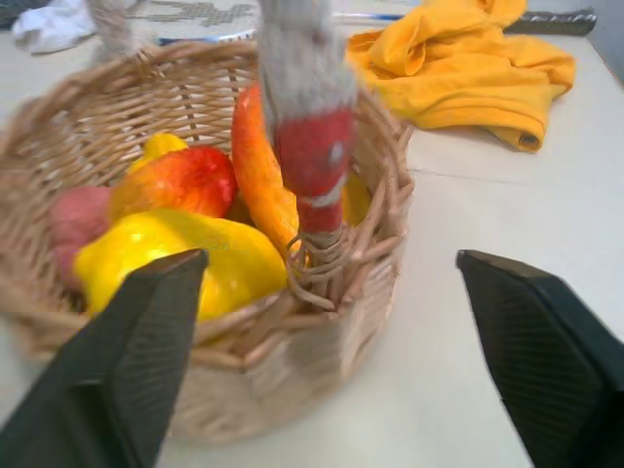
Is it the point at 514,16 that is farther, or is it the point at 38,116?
the point at 514,16

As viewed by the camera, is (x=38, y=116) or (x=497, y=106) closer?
(x=38, y=116)

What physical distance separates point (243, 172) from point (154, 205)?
0.05 metres

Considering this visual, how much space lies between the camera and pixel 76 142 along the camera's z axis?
23.4 centimetres

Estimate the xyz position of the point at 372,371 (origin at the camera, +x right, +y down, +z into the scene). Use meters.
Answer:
(0.035, 0.074, 0.204)

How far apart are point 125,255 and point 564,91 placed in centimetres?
43.9

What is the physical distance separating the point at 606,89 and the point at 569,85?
65 mm

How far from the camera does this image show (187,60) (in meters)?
0.25

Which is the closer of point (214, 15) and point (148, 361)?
point (148, 361)

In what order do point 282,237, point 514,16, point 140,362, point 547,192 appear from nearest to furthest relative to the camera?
point 140,362
point 282,237
point 547,192
point 514,16

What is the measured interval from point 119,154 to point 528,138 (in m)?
0.34

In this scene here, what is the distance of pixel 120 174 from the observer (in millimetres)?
260

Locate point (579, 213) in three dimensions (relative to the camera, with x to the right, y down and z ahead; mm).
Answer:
(206, -15, 287)

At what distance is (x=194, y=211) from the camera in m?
0.20

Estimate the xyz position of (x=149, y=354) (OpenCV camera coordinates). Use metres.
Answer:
(-0.027, 0.021, 0.066)

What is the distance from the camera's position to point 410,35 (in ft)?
1.27

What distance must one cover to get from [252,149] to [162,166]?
49 mm

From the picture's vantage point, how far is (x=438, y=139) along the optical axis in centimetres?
36.2

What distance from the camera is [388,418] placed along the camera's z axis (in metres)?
0.19

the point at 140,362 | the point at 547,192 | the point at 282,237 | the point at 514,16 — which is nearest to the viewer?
the point at 140,362

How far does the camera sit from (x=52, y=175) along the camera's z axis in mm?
218

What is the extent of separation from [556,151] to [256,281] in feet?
1.03

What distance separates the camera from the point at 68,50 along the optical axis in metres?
0.50
